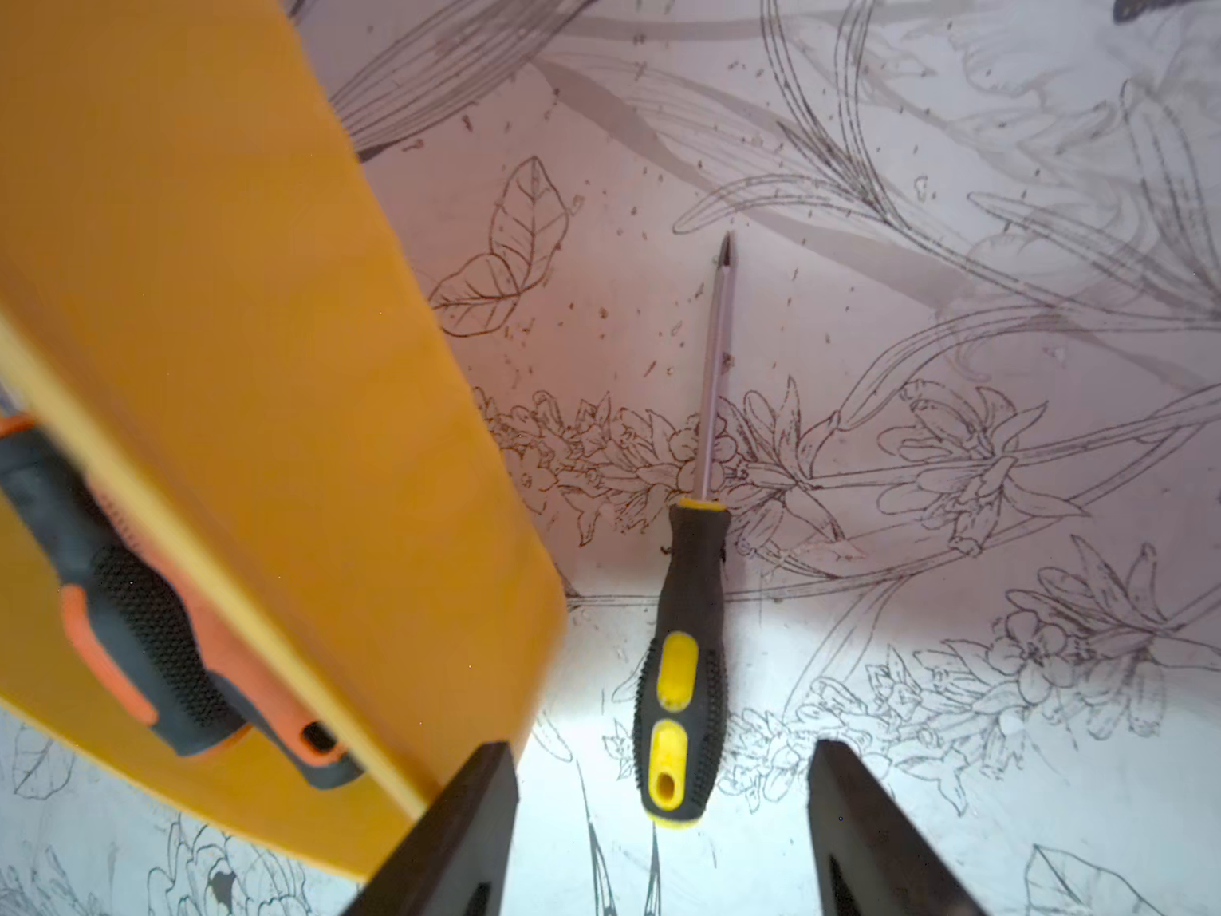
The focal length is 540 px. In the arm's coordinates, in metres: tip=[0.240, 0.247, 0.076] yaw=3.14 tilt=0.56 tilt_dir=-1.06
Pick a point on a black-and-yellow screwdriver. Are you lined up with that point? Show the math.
Black-and-yellow screwdriver: pixel (681, 662)
Spot straight below the gripper: (720, 675)
Error right in the image ≈ -0.010 m
Error up in the image ≈ 0.003 m
Image right, in the arm's axes = (cos(yaw), sin(yaw)) = (cos(3.14), sin(3.14)) = (-1.000, 0.002)
Image up, in the arm's axes = (-sin(yaw), cos(yaw)) = (-0.002, -1.000)
Move = error right × image right + error up × image up = -0.010 × (-1.000, 0.002) + 0.003 × (-0.002, -1.000) = (0.010, -0.003) m
Goal = tip + move = (0.240, 0.247) + (0.010, -0.003) = (0.250, 0.244) m
Distance to move = √(0.010² + (-0.003)²) = 0.010 m
Lined up (within 0.02 m)? 0.010 < 0.02, so yes
